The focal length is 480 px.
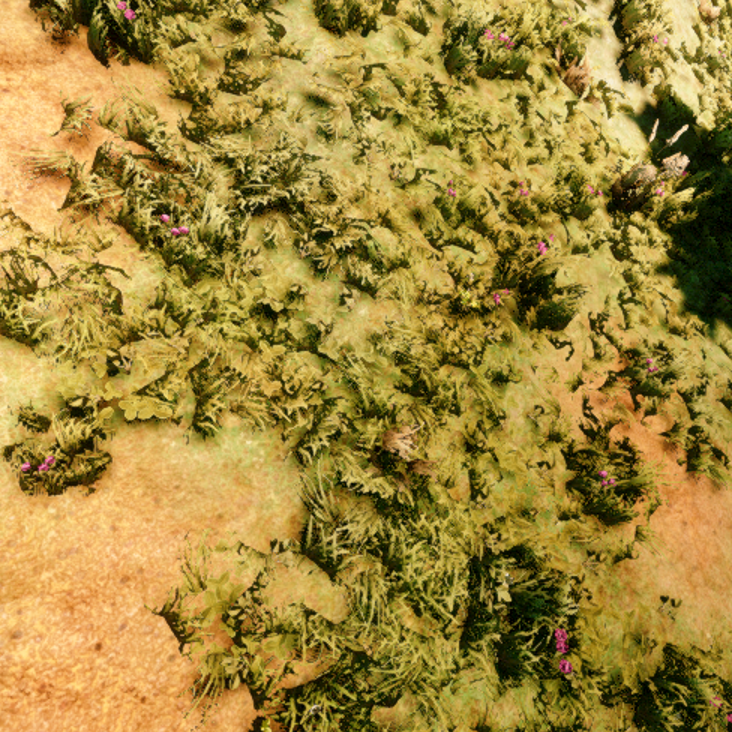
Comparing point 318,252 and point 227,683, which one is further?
point 318,252

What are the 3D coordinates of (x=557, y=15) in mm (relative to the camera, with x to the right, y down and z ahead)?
(2051, -3740, 4988)

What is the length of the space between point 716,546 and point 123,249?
4476 mm

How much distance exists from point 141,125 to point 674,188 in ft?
16.1

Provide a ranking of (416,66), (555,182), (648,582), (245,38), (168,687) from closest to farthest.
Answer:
(168,687)
(648,582)
(245,38)
(416,66)
(555,182)

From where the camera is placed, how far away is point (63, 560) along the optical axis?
2.24 metres

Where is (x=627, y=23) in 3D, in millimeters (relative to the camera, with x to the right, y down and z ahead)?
(2855, -3730, 5041)

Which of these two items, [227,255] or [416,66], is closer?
[227,255]

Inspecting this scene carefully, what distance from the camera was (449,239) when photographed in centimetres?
339

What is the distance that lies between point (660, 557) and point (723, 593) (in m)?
0.65

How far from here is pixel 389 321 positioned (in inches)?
119

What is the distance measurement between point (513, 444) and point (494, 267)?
51.1 inches

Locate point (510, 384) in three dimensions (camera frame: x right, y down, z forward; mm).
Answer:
(1004, 127, 3255)

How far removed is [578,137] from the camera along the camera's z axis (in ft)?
15.3

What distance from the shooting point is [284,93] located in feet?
10.9

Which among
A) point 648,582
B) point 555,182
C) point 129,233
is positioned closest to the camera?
point 129,233

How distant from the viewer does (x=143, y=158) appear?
9.79 ft

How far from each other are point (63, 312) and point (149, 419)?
70cm

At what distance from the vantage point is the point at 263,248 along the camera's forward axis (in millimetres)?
3005

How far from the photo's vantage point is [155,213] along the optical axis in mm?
2883

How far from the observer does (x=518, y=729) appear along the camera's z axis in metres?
2.53

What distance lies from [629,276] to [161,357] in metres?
3.85

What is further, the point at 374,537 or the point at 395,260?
the point at 395,260
